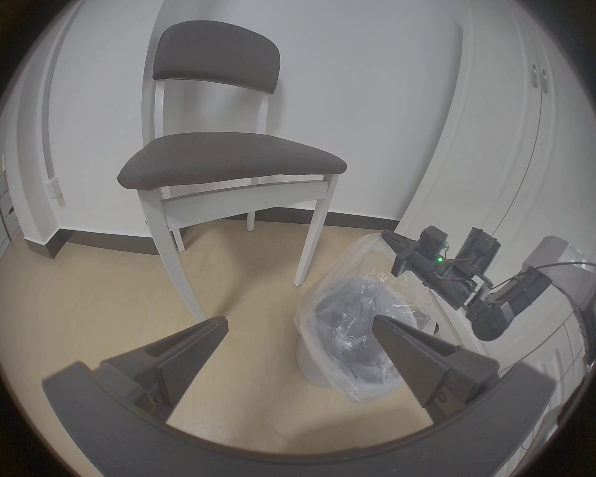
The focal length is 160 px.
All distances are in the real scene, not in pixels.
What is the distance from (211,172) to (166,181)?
4.9 centimetres

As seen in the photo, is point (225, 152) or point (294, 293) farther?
point (294, 293)

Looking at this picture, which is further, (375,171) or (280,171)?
(375,171)

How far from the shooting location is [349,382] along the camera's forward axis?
0.159 m

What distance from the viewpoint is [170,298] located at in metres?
0.416

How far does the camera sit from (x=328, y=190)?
1.153ft

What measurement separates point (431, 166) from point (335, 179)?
582mm

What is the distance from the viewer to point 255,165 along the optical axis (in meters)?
0.186

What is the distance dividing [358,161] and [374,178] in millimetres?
147

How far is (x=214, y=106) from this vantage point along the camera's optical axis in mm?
473

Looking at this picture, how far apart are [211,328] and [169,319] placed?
1.570 ft

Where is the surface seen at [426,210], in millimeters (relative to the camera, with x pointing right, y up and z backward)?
(578, 128, -586)

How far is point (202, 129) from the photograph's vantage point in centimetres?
51.7

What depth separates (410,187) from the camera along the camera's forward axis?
86.4 centimetres

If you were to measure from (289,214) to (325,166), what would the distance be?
1.948 feet

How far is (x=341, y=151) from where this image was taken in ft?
2.242

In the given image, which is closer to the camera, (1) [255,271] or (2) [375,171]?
(1) [255,271]

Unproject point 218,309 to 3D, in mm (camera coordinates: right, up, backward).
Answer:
(-241, -218, -437)

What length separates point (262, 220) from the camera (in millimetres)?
838

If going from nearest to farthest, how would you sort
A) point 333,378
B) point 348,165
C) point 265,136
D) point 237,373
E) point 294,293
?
point 333,378
point 237,373
point 265,136
point 294,293
point 348,165

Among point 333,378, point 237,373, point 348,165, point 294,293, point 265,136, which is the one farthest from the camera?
point 348,165

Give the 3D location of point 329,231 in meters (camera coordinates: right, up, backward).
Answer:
(0.184, 0.044, -0.905)

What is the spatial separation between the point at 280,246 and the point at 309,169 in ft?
1.661
